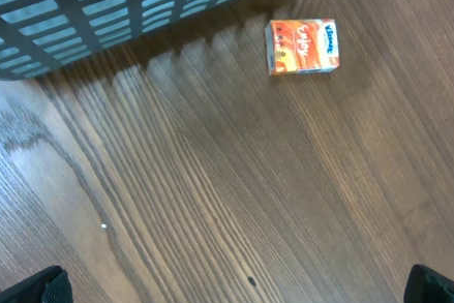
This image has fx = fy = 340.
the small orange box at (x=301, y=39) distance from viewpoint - 13.6 inches
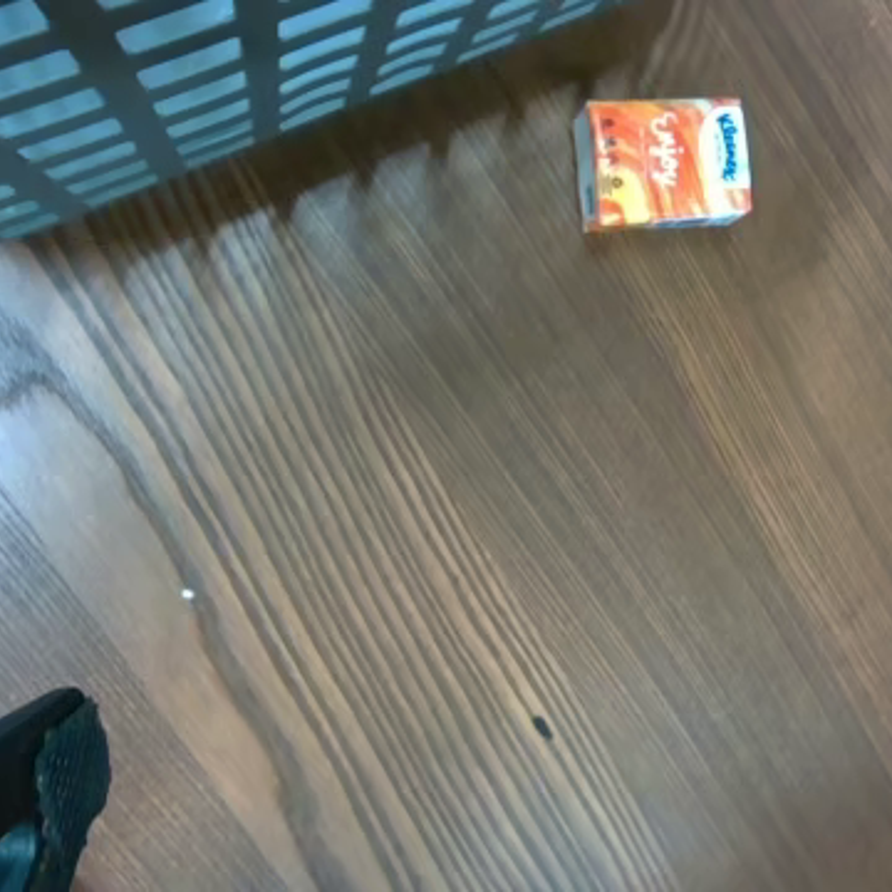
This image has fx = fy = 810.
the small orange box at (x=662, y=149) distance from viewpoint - 13.6 inches
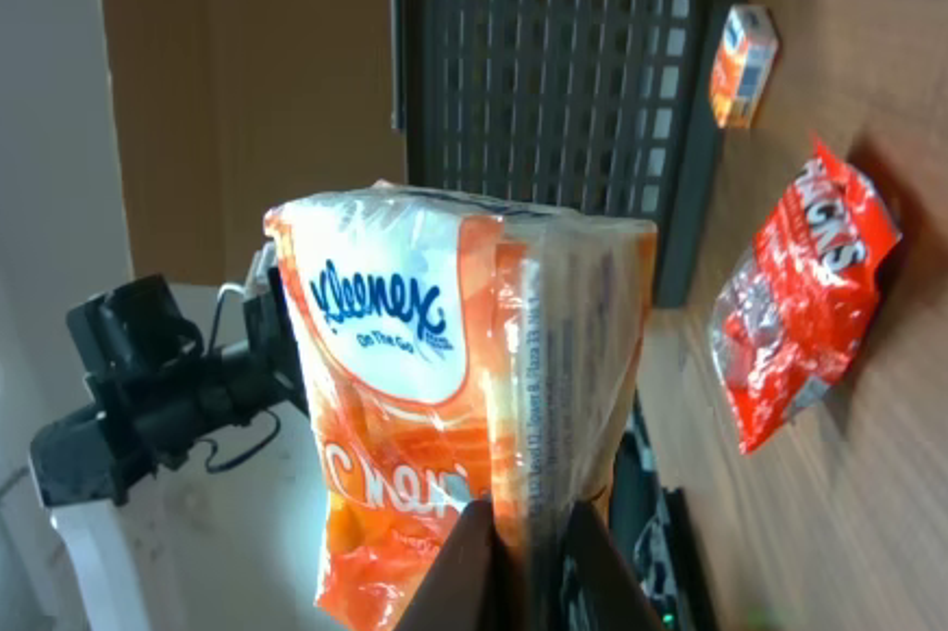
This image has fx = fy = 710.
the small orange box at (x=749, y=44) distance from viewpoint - 19.0 inches
